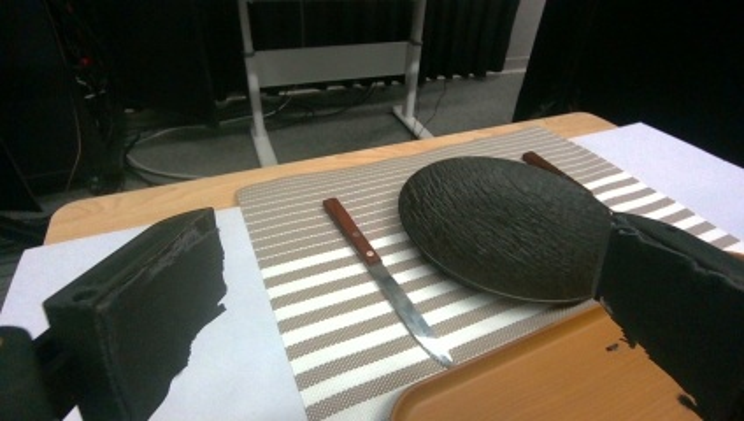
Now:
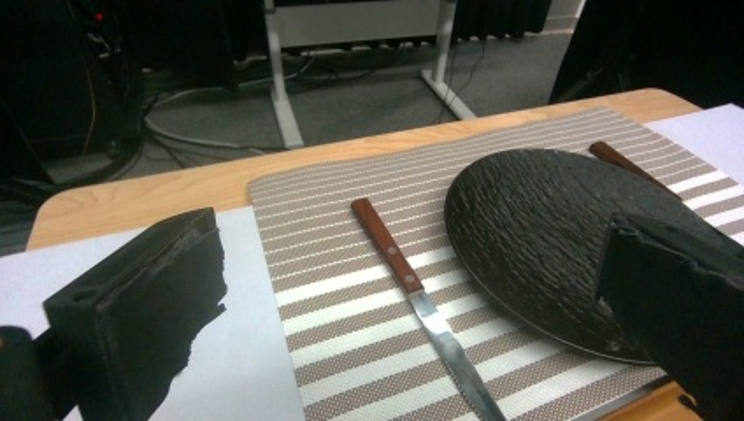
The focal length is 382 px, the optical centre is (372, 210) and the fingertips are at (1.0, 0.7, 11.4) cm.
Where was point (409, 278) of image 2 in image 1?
[369, 253]
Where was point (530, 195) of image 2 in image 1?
[470, 191]
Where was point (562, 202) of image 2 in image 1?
[495, 196]
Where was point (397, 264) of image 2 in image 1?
[360, 243]
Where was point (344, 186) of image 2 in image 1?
[317, 191]
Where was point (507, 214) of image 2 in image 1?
[451, 206]
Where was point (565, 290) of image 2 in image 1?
[494, 258]
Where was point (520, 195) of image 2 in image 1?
[461, 192]
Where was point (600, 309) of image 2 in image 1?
[523, 270]
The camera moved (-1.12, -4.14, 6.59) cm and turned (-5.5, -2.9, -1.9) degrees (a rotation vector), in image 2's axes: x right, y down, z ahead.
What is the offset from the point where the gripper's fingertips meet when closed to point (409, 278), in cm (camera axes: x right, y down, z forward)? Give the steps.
Same point in image 1: (369, 253)
Lens distortion: small
Corrected for the turn = (369, 253) rotated by (5.5, 2.9, 1.9) degrees = (388, 216)
Disparity in y = 216 - 278 = -62 px
Pixels from centre = 216 - 210 = 6 px
Depth = (focal length * move down - pixels from centre * move ahead) / disparity = (382 * (-4.14) - 6 * 6.59) / (-62) = (-1581.48 - 39.54) / (-62) = -1621.02 / (-62) = 26.1 cm
Right of the camera = (x - centre x) * depth / focal length = (409 - 372) * 26.1 / 382 = 2.5 cm
Down from the camera = (y - centre y) * depth / focal length = (278 - 210) * 26.1 / 382 = 4.6 cm
From the fingertips = (right, down, depth) - fingertips = (2.5, 4.6, 26.1) - (1.0, 0.7, 11.4) = (1.5, 3.9, 14.7) cm
Between the fingers? no
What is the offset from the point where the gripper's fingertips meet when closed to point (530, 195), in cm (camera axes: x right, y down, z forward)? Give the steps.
Same point in image 1: (470, 191)
Lens distortion: small
Corrected for the turn = (470, 191) rotated by (5.5, 2.9, 1.9) degrees = (493, 157)
Disparity in y = 157 - 195 = -38 px
Pixels from centre = 157 - 210 = -53 px
Depth = (focal length * move down - pixels from centre * move ahead) / disparity = (382 * (-4.14) - (-53) * 6.59) / (-38) = (-1581.48 - (-349.27)) / (-38) = -1232.21 / (-38) = 32.4 cm
Right of the camera = (x - centre x) * depth / focal length = (530 - 372) * 32.4 / 382 = 13.4 cm
Down from the camera = (y - centre y) * depth / focal length = (195 - 210) * 32.4 / 382 = -1.3 cm
From the fingertips = (right, down, depth) - fingertips = (13.4, -1.3, 32.4) - (1.0, 0.7, 11.4) = (12.4, -2.0, 21.0) cm
Between the fingers? no
